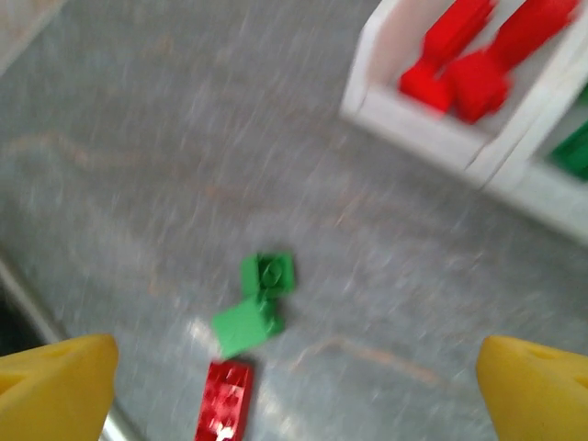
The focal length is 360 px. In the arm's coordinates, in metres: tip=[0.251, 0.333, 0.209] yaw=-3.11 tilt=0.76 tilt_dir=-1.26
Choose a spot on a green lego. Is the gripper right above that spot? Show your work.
Green lego: pixel (250, 323)
Where the gripper would land: (361, 328)
Offset right in the image ≈ -0.077 m
Offset up in the image ≈ 0.003 m
Image right, in the arm's axes = (cos(yaw), sin(yaw)) = (cos(-3.11), sin(-3.11)) = (-1.000, -0.032)
Image up, in the arm's axes = (-sin(yaw), cos(yaw)) = (0.032, -1.000)
Move = offset right × image right + offset up × image up = -0.077 × (-1.000, -0.032) + 0.003 × (0.032, -1.000) = (0.077, -0.001) m
Goal = tip + move = (0.251, 0.333) + (0.077, -0.001) = (0.328, 0.332) m
Length of the move = √(0.077² + (-0.001)²) = 0.077 m
Lined up (within 0.02 m)? 0.077 ≥ 0.02, so no
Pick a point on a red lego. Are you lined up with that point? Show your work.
Red lego: pixel (230, 380)
Where the gripper would land: (361, 328)
Offset right in the image ≈ -0.098 m
Offset up in the image ≈ -0.038 m
Image right, in the arm's axes = (cos(yaw), sin(yaw)) = (cos(-3.11), sin(-3.11)) = (-1.000, -0.032)
Image up, in the arm's axes = (-sin(yaw), cos(yaw)) = (0.032, -1.000)
Move = offset right × image right + offset up × image up = -0.098 × (-1.000, -0.032) + (-0.038) × (0.032, -1.000) = (0.097, 0.041) m
Goal = tip + move = (0.251, 0.333) + (0.097, 0.041) = (0.348, 0.374) m
Length of the move = √(0.097² + 0.041²) = 0.105 m
Lined up (within 0.02 m)? 0.105 ≥ 0.02, so no
